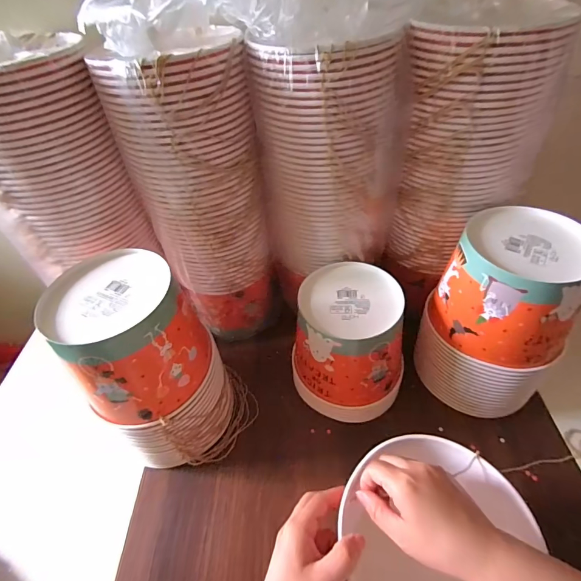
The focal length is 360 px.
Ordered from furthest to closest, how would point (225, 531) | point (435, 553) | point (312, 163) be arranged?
1. point (225, 531)
2. point (312, 163)
3. point (435, 553)

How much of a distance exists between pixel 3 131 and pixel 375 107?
0.373 metres

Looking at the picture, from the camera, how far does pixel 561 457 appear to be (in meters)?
0.480

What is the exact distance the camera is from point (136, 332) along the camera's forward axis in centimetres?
33.7

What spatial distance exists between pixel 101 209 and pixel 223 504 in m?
0.402

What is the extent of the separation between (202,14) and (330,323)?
0.400m

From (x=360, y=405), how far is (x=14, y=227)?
1.601ft

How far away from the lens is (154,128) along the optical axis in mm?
354

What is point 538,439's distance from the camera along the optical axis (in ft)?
1.619

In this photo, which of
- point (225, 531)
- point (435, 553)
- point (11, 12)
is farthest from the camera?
point (11, 12)

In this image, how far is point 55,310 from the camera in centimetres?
36.3

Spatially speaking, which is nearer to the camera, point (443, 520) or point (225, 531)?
point (443, 520)

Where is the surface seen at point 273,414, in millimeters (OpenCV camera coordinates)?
(-25, 182, 541)

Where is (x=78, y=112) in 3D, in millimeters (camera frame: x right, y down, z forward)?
(-230, -194, 374)

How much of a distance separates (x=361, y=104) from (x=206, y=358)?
1.104 ft

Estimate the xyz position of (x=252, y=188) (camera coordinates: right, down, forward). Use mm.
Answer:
(-48, -131, 445)

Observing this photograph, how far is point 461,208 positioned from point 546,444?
1.108ft

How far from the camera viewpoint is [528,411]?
1.667 ft

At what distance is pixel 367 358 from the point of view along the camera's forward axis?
429mm

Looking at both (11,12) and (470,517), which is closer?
(470,517)

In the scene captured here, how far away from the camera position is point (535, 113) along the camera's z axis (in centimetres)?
36.3

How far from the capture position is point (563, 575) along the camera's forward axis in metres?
0.259

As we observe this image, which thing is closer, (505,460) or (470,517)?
(470,517)
